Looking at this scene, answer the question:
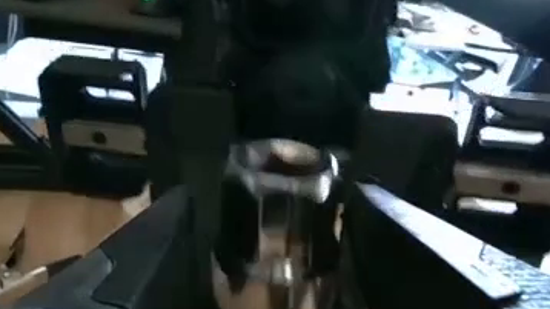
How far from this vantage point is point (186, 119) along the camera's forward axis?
0.149 meters

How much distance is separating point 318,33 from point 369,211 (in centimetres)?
8.9

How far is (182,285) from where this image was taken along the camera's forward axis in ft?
0.284

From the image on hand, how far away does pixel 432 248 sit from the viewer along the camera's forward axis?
0.076 m

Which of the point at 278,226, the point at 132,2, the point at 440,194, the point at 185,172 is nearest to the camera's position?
the point at 278,226

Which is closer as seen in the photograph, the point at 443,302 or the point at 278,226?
the point at 443,302

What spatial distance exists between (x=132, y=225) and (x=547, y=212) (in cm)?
14.8

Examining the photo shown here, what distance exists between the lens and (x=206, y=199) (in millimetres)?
136

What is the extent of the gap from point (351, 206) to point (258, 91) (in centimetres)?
7.2

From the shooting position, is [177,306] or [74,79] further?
[74,79]

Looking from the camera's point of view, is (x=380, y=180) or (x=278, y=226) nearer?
(x=278, y=226)

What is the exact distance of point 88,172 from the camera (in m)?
0.193

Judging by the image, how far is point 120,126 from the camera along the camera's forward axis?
0.174 meters

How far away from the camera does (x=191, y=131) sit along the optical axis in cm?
14.9

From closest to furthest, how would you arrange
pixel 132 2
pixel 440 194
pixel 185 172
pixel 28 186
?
pixel 185 172 → pixel 440 194 → pixel 28 186 → pixel 132 2

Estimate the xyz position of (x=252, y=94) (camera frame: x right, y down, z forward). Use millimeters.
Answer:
(-8, -20, 166)

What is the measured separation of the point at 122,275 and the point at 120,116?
119mm

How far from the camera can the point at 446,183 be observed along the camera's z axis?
0.166 meters

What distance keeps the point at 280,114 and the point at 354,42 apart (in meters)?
0.035

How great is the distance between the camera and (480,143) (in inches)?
6.80

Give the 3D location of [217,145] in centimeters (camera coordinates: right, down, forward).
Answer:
(-1.8, -0.3, 15.0)

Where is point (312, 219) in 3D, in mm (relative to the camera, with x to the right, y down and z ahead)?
(7, 12, 96)

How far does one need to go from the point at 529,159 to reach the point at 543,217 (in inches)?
0.84
